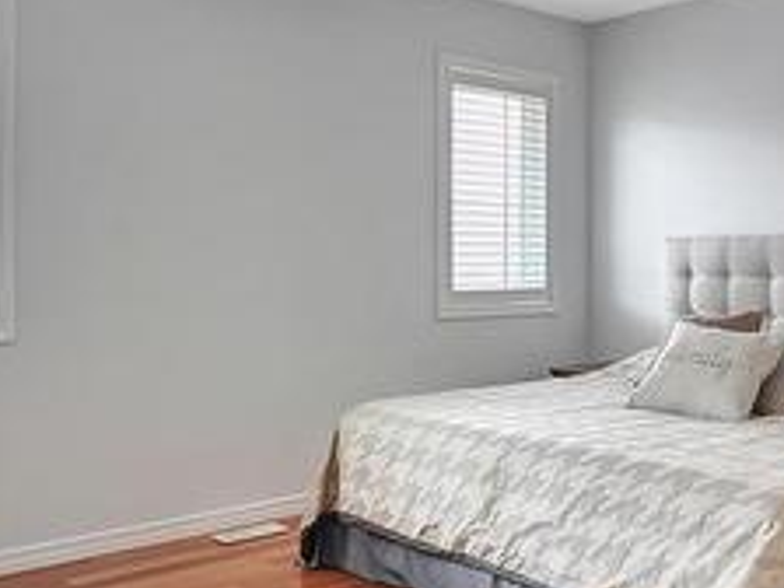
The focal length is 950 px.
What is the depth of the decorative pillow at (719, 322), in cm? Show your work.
Edges: (684, 321), (764, 321)
Actual size: about 32.9 cm
Size in the image = 764 - 684 = 80 px
Distance from the camera = focal length * actual size / size in the image = 950 * 32.9 / 80 = 390.7 cm
